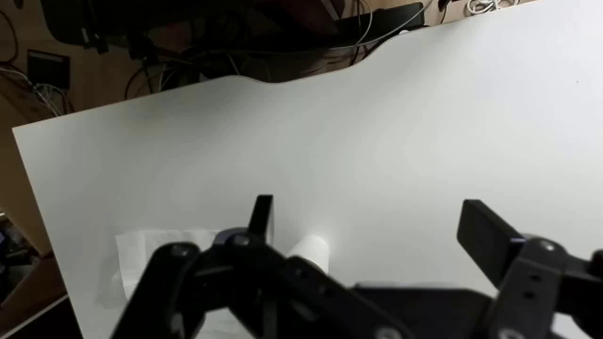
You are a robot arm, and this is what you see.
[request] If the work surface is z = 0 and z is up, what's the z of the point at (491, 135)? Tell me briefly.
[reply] It's 0.000 meters up.
